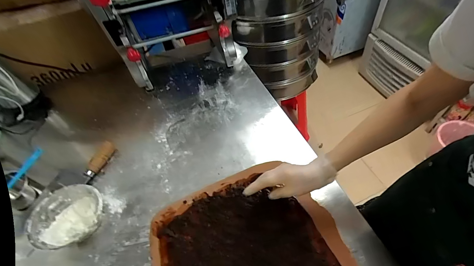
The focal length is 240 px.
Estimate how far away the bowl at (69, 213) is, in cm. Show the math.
Edges: (28, 216), (102, 216)
Real size ≈ 16.4 cm
Size in pixels = 102 − 28 = 74 px
Distance from the camera = focal length × real size / size in pixels = 240 × 16.4 / 74 = 53.2 cm
